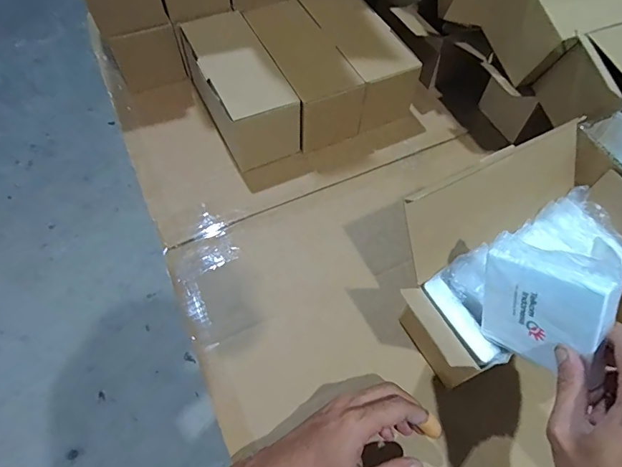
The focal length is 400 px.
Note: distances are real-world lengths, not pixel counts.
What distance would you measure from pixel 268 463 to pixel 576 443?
9.09 inches

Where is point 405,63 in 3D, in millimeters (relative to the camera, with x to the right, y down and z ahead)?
(133, -240, 558)

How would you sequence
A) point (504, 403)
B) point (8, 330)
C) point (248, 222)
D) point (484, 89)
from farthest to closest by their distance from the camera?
1. point (8, 330)
2. point (484, 89)
3. point (248, 222)
4. point (504, 403)

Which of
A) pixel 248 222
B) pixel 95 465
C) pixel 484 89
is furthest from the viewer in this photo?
pixel 95 465

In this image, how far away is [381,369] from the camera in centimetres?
43.5

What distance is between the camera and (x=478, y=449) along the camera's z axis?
39.2 centimetres

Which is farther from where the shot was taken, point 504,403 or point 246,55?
point 246,55

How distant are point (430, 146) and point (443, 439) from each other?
39.6 cm

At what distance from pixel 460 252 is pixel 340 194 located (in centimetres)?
21.1

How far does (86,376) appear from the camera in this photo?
3.780ft

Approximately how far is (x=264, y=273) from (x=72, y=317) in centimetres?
103.3

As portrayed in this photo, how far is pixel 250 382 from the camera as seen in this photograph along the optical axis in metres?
0.432

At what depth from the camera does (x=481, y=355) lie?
13.72 inches

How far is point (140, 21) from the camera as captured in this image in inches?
22.72

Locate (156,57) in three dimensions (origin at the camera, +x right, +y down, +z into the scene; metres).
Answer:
(-0.239, -0.273, 0.622)

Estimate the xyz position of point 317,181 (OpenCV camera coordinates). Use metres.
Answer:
(0.010, -0.074, 0.563)

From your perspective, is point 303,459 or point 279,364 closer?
point 303,459

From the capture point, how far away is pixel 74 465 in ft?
3.409

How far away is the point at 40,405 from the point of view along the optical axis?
1.113 meters

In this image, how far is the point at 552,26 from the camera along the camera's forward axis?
1.410 feet

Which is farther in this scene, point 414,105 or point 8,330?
point 8,330

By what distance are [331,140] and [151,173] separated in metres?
0.256

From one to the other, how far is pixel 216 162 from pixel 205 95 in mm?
151
